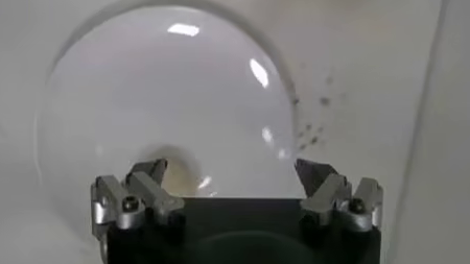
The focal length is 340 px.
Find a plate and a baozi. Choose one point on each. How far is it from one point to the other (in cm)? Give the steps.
Plate: at (159, 89), depth ≈ 43.0 cm
Baozi: at (174, 171), depth ≈ 43.3 cm
Gap across the image ≈ 10.6 cm
Depth gap = 43.3 − 43.0 = 0.3 cm
Distance = √(gap across the image² + depth gap²) = √(10.6² + 0.3²) = 10.6 cm
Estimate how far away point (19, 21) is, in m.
0.409
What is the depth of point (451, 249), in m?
0.406
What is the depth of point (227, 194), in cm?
44.4
